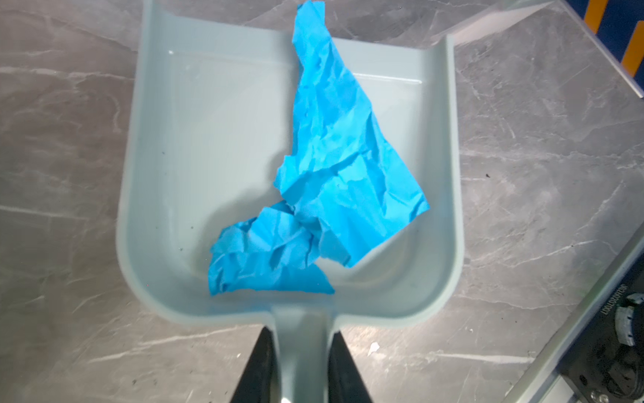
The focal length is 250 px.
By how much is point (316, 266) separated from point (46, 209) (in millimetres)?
269

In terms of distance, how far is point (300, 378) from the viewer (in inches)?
3.14

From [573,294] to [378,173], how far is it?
33.2 centimetres

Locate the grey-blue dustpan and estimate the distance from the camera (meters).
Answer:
(203, 153), 0.104 meters

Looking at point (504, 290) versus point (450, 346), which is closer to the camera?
point (450, 346)

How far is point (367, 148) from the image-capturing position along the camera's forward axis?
4.46 inches

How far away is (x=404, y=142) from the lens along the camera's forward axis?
12.5cm

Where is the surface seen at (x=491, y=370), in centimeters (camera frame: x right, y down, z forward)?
(17.0, 16.0, 27.0)

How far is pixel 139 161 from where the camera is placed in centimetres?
9.0

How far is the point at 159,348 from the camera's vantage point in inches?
8.27

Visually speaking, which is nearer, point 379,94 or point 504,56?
point 379,94

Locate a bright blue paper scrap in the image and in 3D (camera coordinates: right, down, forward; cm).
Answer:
(331,164), at (0.3, -1.5, 11.1)

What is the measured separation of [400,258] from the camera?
0.12 meters

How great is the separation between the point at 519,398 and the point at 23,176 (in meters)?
0.52

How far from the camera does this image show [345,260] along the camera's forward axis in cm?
10.7

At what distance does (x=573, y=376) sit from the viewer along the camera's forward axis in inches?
11.09

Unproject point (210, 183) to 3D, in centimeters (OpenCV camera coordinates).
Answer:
(-4.9, -0.7, 10.4)

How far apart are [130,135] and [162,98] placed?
0.068ft

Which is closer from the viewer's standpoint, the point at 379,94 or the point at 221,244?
the point at 221,244
